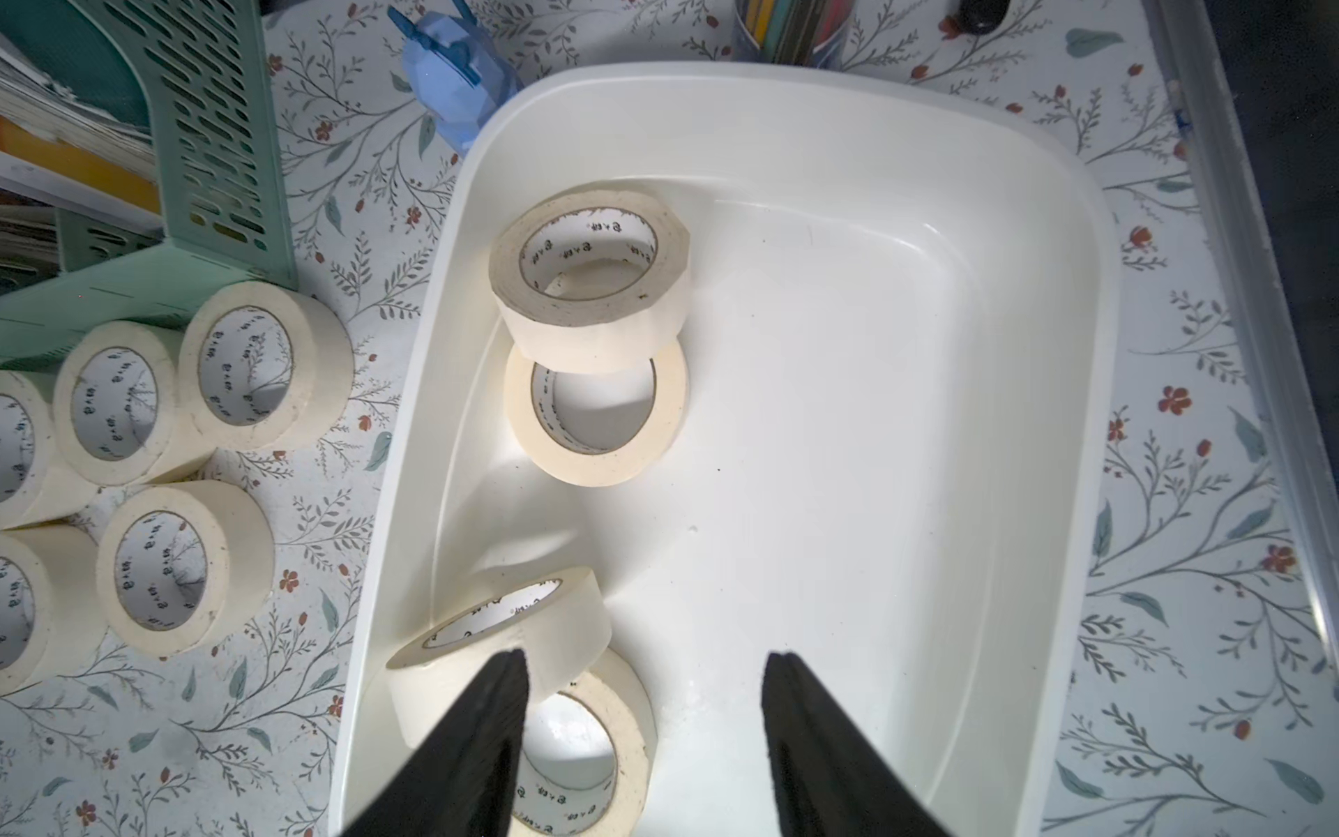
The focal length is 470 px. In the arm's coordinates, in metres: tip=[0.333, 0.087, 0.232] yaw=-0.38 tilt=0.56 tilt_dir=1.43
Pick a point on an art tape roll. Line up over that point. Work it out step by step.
Art tape roll: at (588, 263)
Where the gripper would land: (705, 522)
Offset right in the image ≈ -0.076 m
Offset up in the image ≈ 0.160 m
Image right, in the arm's axes = (cos(yaw), sin(yaw)) = (cos(-0.38), sin(-0.38)) = (0.929, -0.371)
Image up, in the arm's axes = (-sin(yaw), cos(yaw)) = (0.371, 0.929)
Move = offset right × image right + offset up × image up = -0.076 × (0.929, -0.371) + 0.160 × (0.371, 0.929) = (-0.011, 0.177) m
New position = tip + move = (0.333, 0.087) + (-0.011, 0.177) = (0.322, 0.264) m
Length of the move = √((-0.011)² + 0.177²) = 0.177 m
Lined up before the move (within 0.02 m)? 0.177 ≥ 0.02, so no
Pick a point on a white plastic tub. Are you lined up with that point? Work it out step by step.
White plastic tub: at (858, 518)
Where the gripper would land: (705, 522)
Offset right in the image ≈ 0.099 m
Offset up in the image ≈ 0.005 m
Image right, in the arm's axes = (cos(yaw), sin(yaw)) = (cos(-0.38), sin(-0.38)) = (0.929, -0.371)
Image up, in the arm's axes = (-sin(yaw), cos(yaw)) = (0.371, 0.929)
Move = offset right × image right + offset up × image up = 0.099 × (0.929, -0.371) + 0.005 × (0.371, 0.929) = (0.094, -0.032) m
New position = tip + move = (0.333, 0.087) + (0.094, -0.032) = (0.427, 0.055) m
Length of the move = √(0.094² + (-0.032)²) = 0.099 m
Lined up (within 0.02 m)? 0.099 ≥ 0.02, so no
